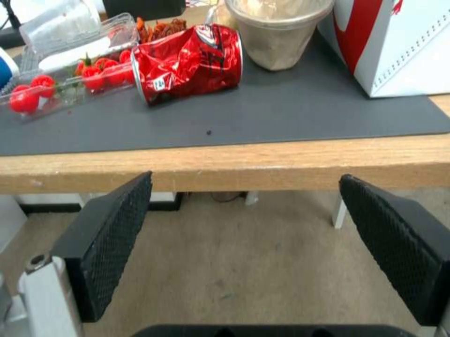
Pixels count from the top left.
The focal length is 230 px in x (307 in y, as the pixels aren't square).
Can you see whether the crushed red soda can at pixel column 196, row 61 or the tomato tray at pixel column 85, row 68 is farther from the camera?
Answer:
tomato tray
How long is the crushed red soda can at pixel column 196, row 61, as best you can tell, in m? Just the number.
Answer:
0.134
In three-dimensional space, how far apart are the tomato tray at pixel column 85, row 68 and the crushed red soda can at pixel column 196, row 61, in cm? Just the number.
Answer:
18.8
